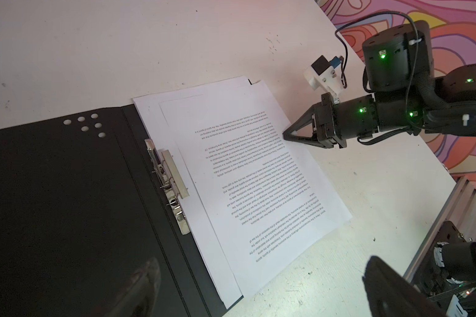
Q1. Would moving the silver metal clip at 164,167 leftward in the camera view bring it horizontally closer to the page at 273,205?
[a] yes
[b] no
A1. b

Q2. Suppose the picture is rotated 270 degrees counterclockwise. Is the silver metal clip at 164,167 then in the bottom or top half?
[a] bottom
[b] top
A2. b

